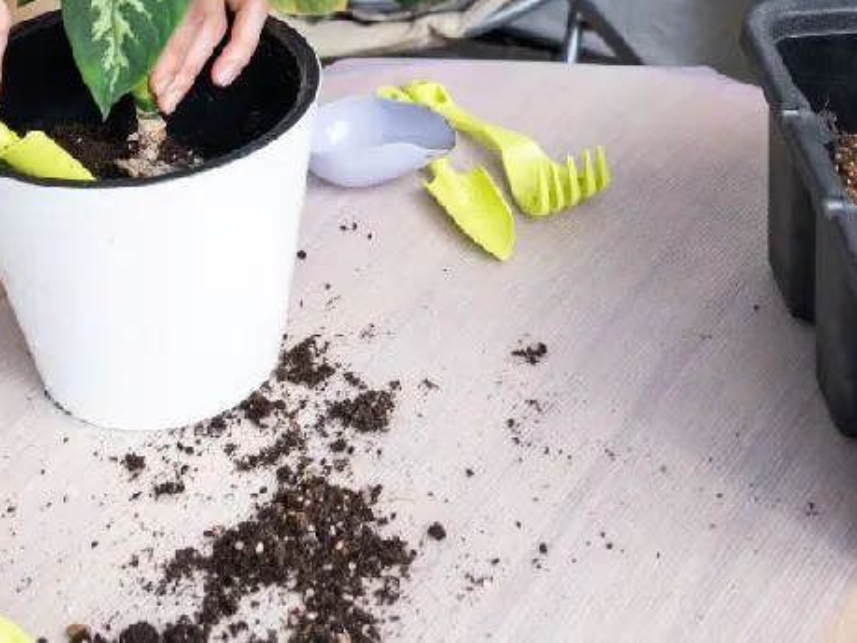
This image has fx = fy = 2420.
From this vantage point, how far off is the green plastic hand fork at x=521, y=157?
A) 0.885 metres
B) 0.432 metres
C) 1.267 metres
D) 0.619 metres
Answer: C
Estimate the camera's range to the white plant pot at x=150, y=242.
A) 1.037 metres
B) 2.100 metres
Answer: A
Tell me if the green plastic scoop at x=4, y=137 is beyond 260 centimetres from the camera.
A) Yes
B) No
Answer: B
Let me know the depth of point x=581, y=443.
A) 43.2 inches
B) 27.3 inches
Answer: A
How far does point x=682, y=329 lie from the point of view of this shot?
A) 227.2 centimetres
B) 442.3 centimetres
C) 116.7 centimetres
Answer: C
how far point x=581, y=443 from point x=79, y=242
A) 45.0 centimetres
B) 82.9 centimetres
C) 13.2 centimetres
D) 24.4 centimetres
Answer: D
